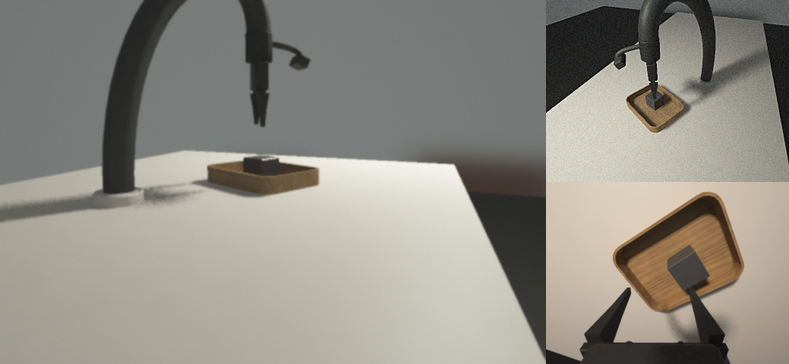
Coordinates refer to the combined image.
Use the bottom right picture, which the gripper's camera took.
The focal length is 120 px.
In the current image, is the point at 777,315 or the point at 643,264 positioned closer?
the point at 643,264

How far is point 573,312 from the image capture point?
0.34 meters

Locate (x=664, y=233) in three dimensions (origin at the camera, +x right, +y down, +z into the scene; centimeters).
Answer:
(-0.7, -8.1, 24.6)

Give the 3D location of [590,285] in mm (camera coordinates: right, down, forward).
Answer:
(-195, 31, 303)

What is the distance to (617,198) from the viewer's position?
22.3 centimetres

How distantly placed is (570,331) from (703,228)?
0.49 metres

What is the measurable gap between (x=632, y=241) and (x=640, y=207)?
68mm

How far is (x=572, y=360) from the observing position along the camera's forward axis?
1.89m

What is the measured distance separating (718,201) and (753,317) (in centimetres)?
33.5

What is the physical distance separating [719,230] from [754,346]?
41.4cm

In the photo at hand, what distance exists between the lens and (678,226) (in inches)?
9.46

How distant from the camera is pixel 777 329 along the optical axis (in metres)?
0.36

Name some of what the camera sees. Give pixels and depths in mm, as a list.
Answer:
- tray (672, 237): 249 mm
- cube (687, 268): 215 mm

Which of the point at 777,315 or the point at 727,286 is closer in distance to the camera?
the point at 727,286

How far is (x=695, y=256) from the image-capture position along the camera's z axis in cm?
20.6

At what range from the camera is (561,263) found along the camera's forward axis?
10.96 inches

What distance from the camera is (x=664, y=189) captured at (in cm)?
21.6

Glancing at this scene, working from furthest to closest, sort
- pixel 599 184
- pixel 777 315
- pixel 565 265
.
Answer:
1. pixel 777 315
2. pixel 565 265
3. pixel 599 184
